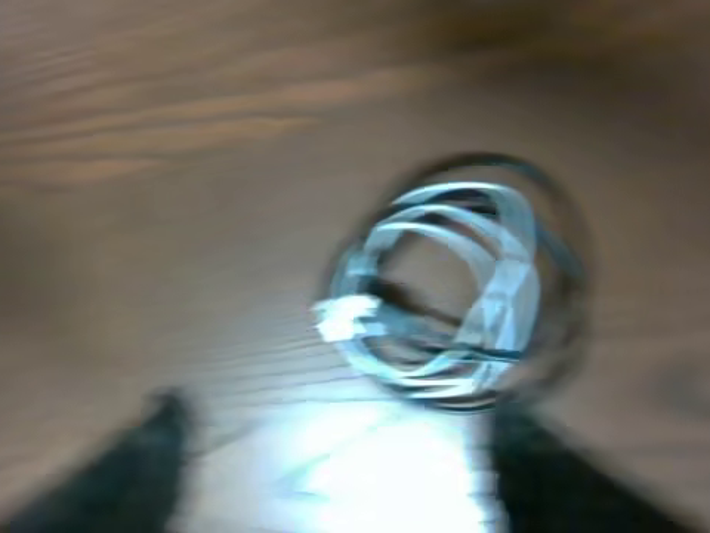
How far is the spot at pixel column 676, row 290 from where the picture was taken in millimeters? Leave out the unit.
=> 277
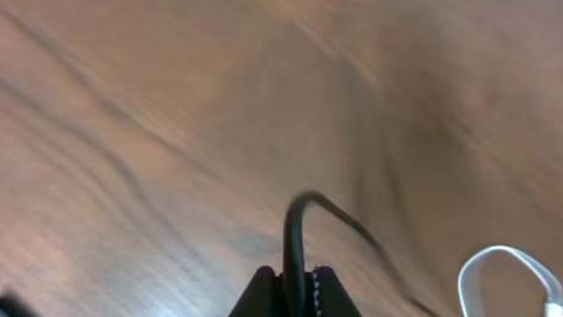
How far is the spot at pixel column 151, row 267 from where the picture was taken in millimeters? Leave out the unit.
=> 375
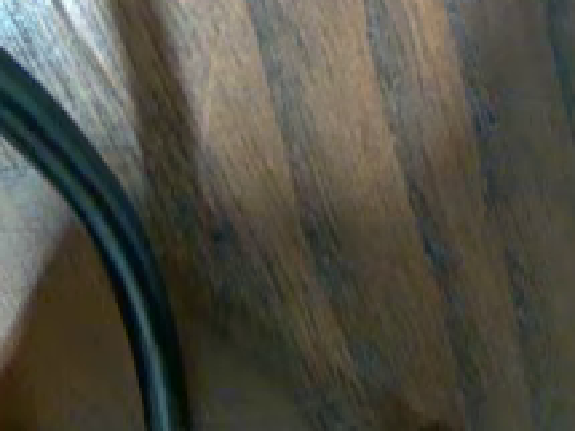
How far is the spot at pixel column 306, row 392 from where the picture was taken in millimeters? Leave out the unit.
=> 91
